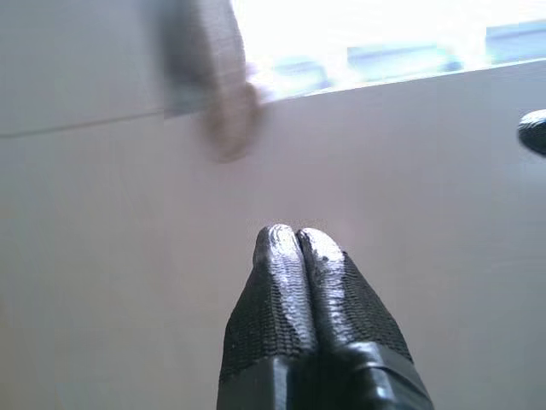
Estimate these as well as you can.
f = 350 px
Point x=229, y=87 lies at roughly 36 centimetres from the camera.
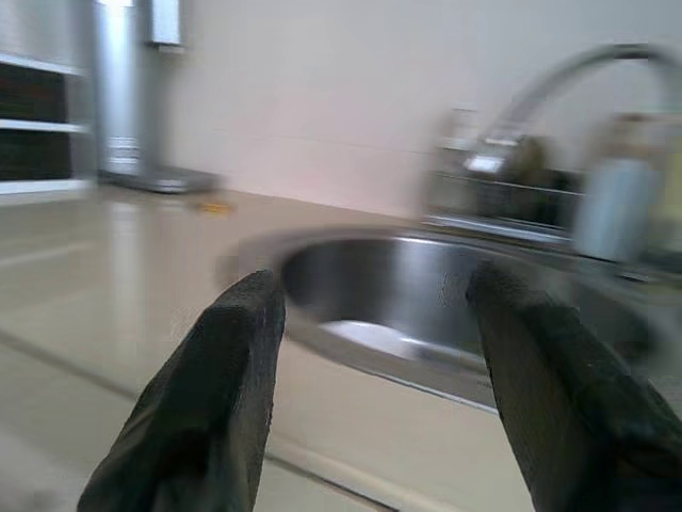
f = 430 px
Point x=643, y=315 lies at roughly 39 centimetres from the camera.
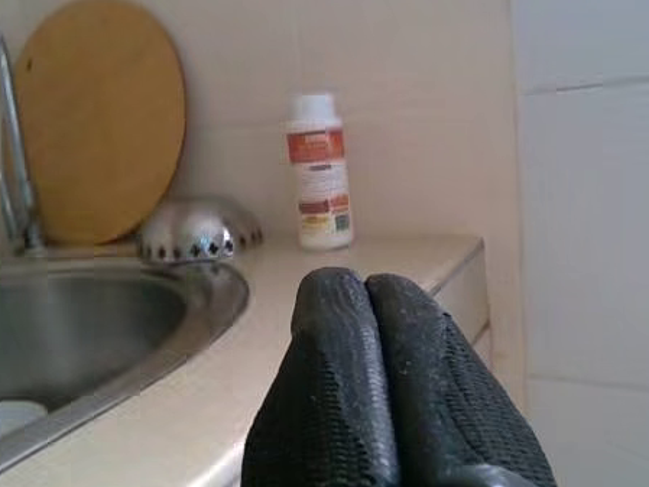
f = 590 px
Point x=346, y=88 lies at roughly 55 centimetres from the camera.
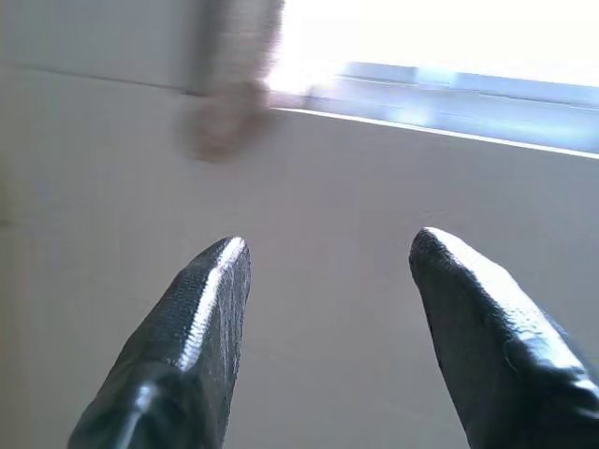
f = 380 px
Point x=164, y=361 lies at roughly 6 centimetres from the camera.
